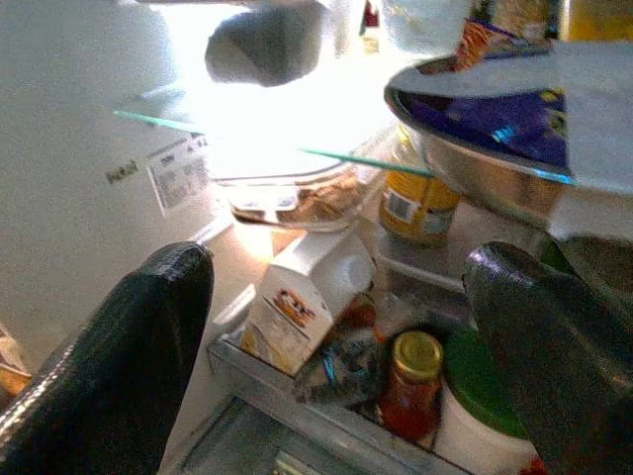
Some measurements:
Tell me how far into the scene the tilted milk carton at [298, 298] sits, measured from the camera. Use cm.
Looks like 31.1 cm.
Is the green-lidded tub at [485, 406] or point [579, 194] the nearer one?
Point [579, 194] is in front.
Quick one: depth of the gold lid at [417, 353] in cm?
About 29.9 cm from the camera.
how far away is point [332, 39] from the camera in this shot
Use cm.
It's roughly 29.6 cm from the lens.
